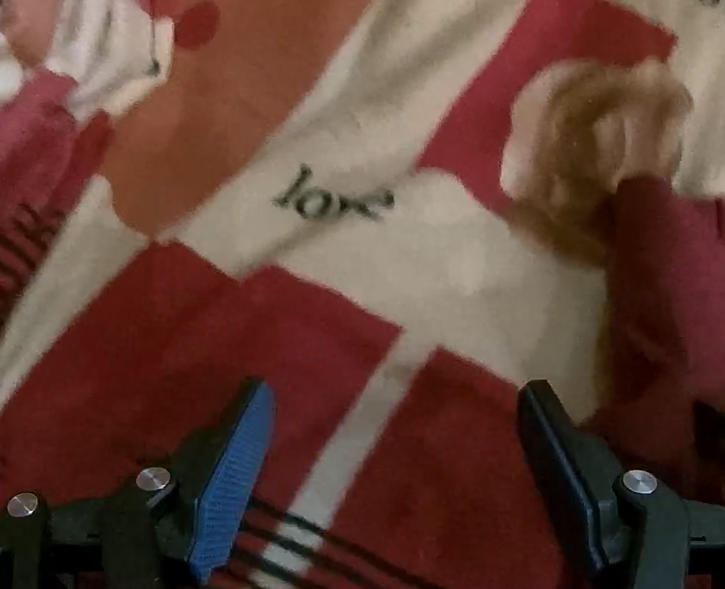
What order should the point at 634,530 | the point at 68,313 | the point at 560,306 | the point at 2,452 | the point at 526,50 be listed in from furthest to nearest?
the point at 526,50 → the point at 560,306 → the point at 68,313 → the point at 2,452 → the point at 634,530

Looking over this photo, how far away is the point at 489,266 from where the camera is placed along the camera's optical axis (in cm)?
18.4

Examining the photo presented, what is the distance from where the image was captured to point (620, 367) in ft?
0.52

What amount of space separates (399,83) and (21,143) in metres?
0.18

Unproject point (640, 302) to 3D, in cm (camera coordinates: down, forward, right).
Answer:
(0.4, 15.9, 10.5)

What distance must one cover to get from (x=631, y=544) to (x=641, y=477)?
0.01m

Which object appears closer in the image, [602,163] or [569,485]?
[569,485]

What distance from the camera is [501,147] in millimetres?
215

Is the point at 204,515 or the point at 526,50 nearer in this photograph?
the point at 204,515

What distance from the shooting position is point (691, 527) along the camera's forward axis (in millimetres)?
63

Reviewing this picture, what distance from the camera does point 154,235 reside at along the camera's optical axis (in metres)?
0.18

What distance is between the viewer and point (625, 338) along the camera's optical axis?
0.520 feet

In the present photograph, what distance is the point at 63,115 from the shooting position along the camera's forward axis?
0.18 meters

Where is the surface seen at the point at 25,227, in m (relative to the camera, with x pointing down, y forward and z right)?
(-0.025, 0.154, -0.135)

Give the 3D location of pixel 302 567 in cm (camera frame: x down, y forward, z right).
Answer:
(7.2, 11.1, -1.7)

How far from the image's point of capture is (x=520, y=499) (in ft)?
0.43

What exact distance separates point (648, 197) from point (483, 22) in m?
0.12

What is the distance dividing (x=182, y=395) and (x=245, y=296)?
40 millimetres

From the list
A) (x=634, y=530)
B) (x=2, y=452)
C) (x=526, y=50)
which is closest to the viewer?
(x=634, y=530)

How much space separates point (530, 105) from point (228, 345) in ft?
0.60

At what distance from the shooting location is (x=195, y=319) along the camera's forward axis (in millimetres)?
153

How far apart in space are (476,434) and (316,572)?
0.07m

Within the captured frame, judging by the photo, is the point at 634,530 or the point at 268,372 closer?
the point at 634,530
